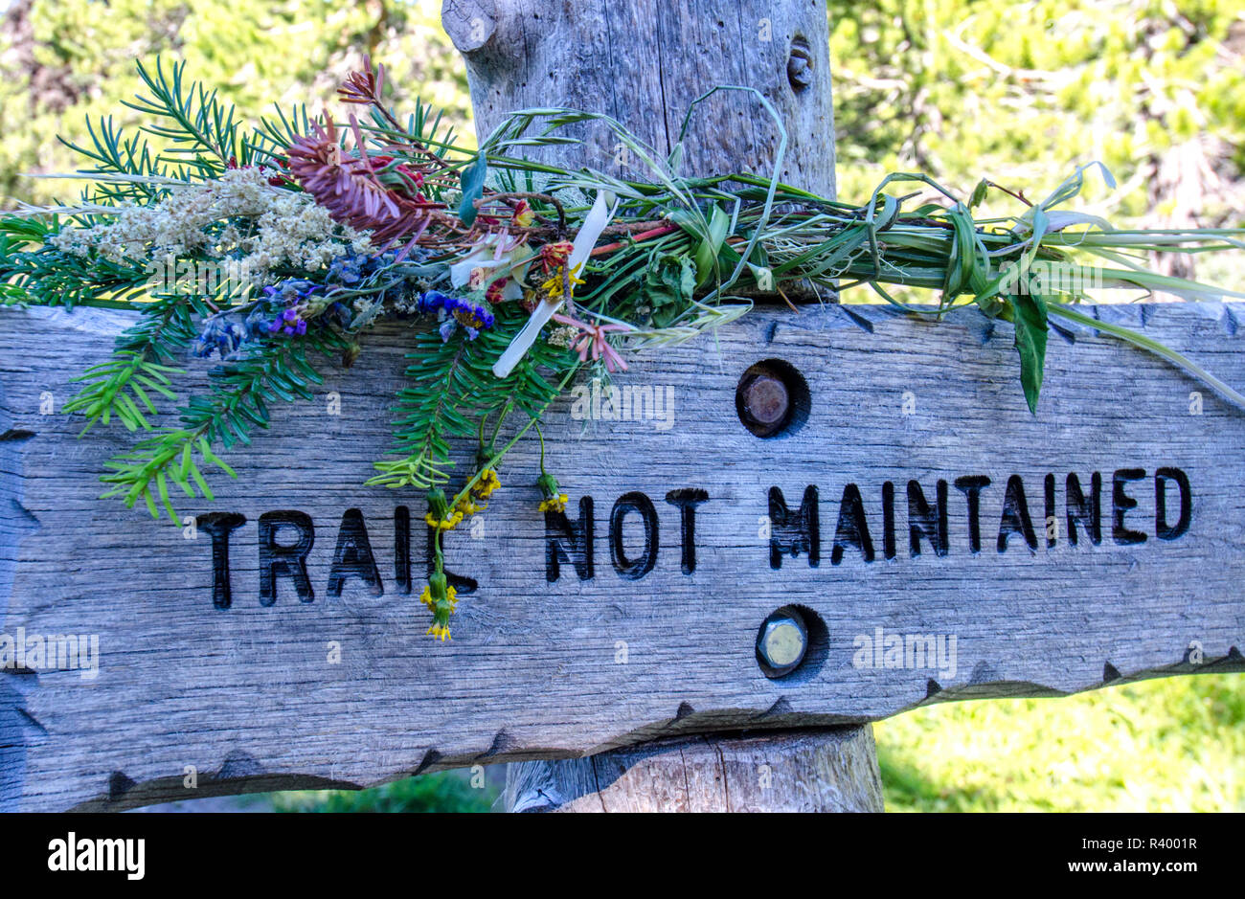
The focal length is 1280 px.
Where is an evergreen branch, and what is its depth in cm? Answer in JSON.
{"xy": [216, 423], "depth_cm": 59.6}
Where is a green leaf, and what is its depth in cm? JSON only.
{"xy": [1029, 343], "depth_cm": 72.7}
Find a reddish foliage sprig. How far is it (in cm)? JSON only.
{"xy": [362, 189], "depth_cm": 56.8}
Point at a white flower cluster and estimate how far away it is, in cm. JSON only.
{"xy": [225, 227], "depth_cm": 63.1}
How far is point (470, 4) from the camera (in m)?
0.722
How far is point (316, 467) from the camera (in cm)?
62.7
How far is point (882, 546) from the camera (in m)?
0.716
